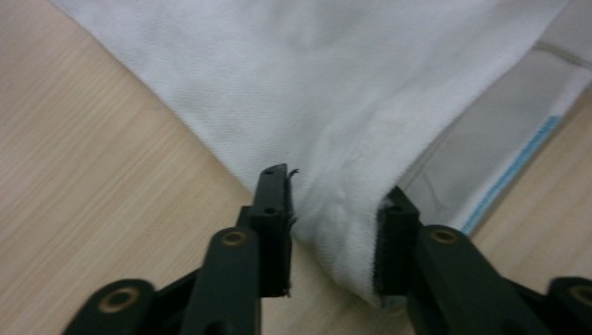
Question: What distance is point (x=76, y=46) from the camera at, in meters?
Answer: Looks like 0.228 m.

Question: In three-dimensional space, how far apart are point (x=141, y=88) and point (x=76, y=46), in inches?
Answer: 3.7 in

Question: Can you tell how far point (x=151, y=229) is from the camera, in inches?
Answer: Point (x=151, y=229) sits about 5.6 in away.

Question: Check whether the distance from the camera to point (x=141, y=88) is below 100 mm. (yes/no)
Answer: no

